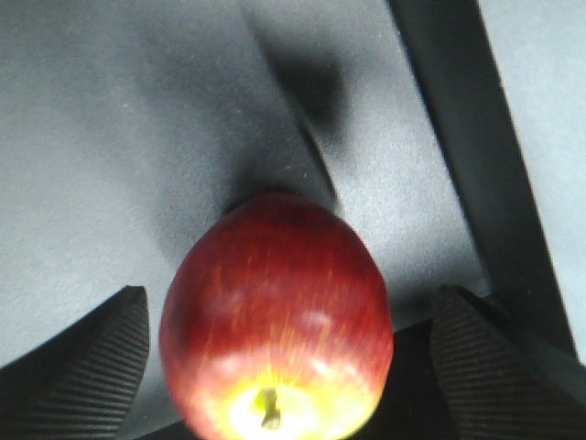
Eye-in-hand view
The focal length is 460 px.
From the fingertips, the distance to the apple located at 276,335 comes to 0.6 centimeters.
